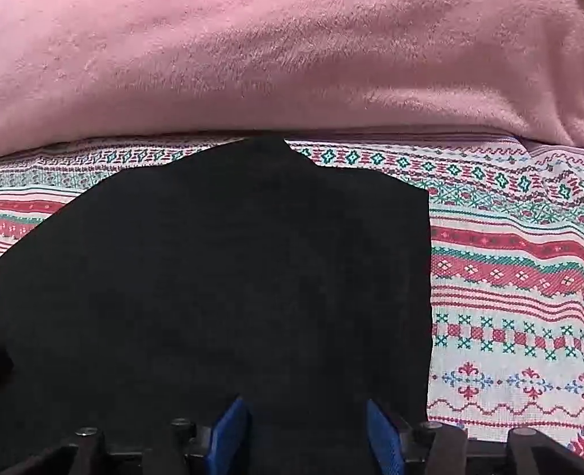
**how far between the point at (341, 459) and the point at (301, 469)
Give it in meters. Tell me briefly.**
As the crow flies, the point at (341, 459) to the point at (301, 469) is 0.014 meters.

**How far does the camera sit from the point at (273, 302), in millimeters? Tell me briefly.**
The distance between the lens and the point at (273, 302) is 192 millimeters.

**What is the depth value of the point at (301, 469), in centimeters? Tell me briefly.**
The point at (301, 469) is at a depth of 12.5 centimeters.

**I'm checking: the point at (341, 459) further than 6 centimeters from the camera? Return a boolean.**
true

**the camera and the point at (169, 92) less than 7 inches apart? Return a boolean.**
false

